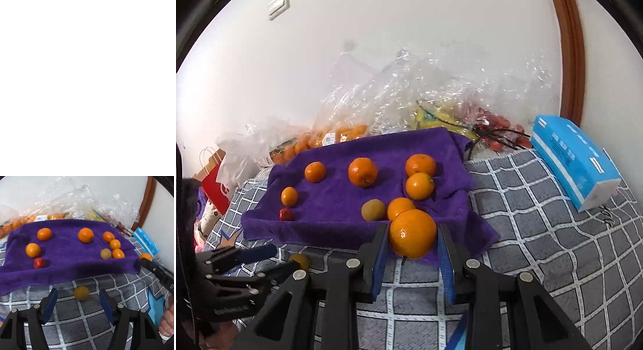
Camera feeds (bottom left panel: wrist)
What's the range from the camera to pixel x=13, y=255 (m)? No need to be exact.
0.12 m

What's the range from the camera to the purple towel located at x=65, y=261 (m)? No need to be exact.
0.17 m

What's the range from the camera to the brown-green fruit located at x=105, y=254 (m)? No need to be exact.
0.19 m

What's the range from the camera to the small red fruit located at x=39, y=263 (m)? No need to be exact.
0.13 m

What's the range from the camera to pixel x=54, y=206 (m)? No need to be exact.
0.26 m

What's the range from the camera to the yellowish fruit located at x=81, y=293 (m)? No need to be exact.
0.12 m

